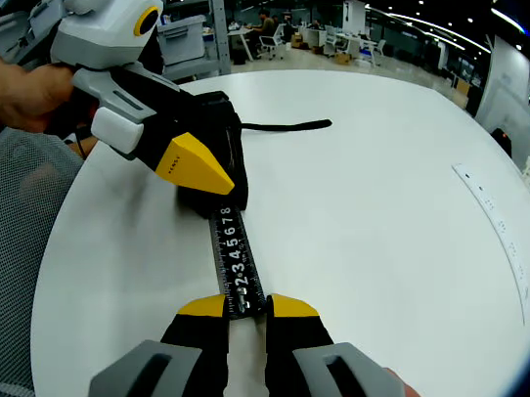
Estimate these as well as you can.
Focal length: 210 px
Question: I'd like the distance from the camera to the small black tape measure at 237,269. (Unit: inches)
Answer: 4.8 inches

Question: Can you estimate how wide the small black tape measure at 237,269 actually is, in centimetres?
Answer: 2.3 centimetres

